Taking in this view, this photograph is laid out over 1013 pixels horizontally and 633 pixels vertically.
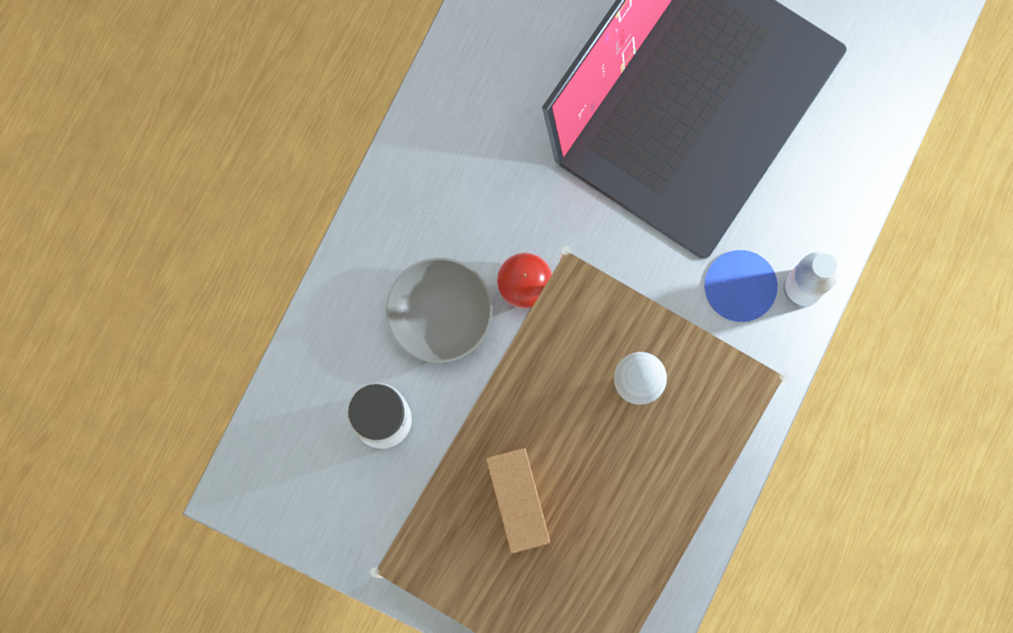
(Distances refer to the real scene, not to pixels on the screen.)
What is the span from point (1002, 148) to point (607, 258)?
3.844 ft

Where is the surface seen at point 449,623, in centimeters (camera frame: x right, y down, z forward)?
(-7.1, 38.3, 214.6)

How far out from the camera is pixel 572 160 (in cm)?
222.6

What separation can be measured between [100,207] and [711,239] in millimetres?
1314

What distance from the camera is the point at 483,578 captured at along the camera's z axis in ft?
6.107

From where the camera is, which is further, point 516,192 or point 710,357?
point 516,192

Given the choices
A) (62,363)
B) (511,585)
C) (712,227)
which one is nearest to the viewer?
(511,585)

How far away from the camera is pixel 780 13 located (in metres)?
2.256

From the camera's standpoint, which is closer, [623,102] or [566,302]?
[566,302]

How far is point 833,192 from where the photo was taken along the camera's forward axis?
2.230 metres

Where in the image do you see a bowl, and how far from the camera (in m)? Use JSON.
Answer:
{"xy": [438, 309], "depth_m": 2.204}

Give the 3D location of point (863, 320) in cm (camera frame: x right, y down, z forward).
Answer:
(63.0, 0.8, 303.4)

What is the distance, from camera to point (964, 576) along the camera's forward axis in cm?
296.4

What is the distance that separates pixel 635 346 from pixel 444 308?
0.379m

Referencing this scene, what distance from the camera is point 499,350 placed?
2200 millimetres

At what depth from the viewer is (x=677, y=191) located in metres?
2.219

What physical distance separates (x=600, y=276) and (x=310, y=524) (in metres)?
0.530

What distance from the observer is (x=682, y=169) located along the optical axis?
2.224 meters

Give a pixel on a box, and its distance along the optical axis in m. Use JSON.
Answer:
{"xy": [517, 500], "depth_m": 1.815}
